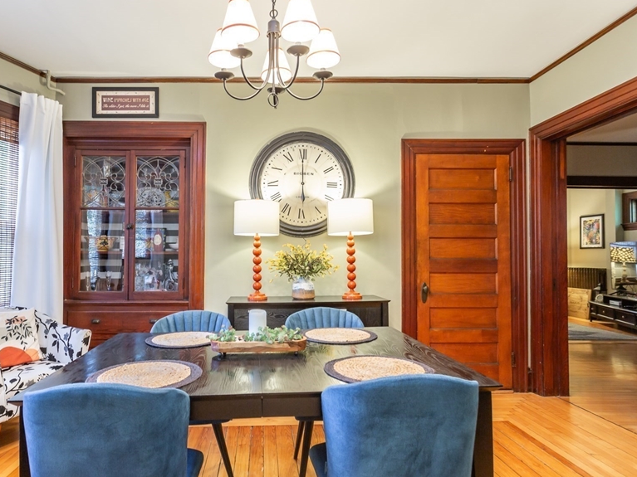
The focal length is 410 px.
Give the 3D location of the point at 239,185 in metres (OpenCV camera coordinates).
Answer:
(-0.67, -0.44, 3.41)

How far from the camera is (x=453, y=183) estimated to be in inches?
143

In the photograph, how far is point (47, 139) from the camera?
307 centimetres

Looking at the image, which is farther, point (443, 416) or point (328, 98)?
point (328, 98)

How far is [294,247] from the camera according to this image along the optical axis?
10.8 feet

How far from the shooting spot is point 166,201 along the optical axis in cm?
344

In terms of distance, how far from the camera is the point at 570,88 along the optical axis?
330cm

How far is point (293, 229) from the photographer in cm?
343

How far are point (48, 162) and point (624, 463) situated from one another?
4.32 meters

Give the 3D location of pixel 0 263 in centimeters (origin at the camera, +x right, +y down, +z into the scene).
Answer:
(-239, 19, 285)

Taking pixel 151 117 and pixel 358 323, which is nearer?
pixel 358 323

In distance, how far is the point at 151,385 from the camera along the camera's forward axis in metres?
1.28

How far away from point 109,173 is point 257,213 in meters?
1.45

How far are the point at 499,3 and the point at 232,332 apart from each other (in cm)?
243

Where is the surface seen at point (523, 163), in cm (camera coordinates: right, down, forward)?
(173, -63, 370)

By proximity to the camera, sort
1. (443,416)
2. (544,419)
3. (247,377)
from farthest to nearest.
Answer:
(544,419) → (247,377) → (443,416)

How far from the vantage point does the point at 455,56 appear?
3.25m

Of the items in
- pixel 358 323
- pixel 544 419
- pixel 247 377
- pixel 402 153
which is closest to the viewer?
pixel 247 377

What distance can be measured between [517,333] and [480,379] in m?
2.44

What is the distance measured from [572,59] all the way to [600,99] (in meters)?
0.49

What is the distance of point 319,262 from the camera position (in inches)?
123

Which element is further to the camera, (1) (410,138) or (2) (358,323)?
(1) (410,138)

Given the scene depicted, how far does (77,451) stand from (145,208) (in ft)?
8.74
